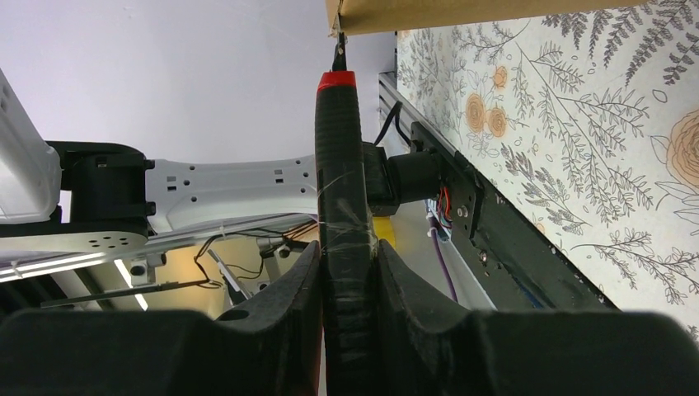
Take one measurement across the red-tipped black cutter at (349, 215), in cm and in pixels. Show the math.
Physical span ~ 1.7 cm
Opposite edges: (319, 217), (370, 214)
Span in pixels = sqrt((370 - 319)**2 + (217 - 214)**2) = 51 px
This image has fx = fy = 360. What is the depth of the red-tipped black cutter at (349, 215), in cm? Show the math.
Distance from the camera = focal length * physical span / span in pixels = 360 * 1.7 / 51 = 12.0 cm
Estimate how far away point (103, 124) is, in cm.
64.3
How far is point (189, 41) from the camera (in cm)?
59.3
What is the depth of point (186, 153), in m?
0.706
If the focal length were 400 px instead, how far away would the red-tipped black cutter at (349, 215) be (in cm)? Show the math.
Distance from the camera = focal length * physical span / span in pixels = 400 * 1.7 / 51 = 13.3 cm
